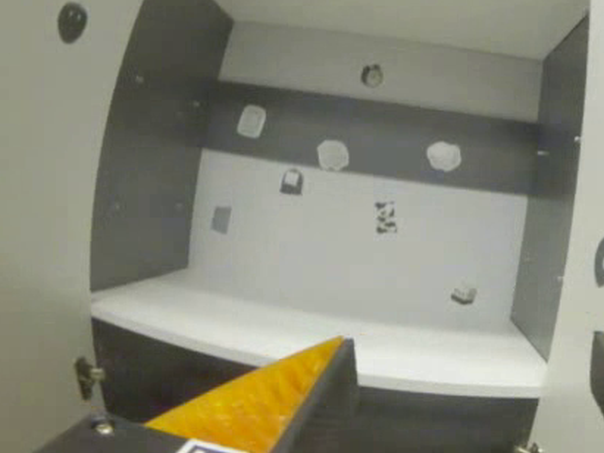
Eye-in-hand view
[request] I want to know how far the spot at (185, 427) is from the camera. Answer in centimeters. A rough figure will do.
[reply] 11 centimeters
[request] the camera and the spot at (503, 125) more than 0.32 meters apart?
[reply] Yes
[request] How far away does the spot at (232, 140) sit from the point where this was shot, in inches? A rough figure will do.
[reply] 29 inches
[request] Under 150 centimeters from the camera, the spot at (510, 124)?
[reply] Yes
